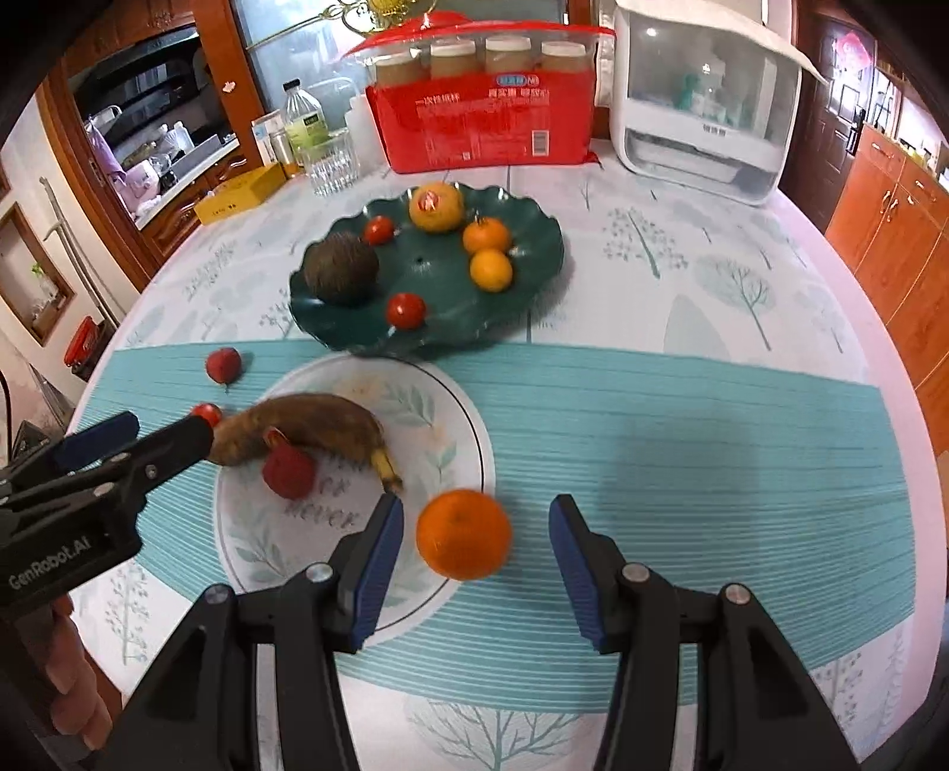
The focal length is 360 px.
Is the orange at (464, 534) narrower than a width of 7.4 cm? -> Yes.
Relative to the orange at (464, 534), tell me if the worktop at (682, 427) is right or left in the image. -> Right.
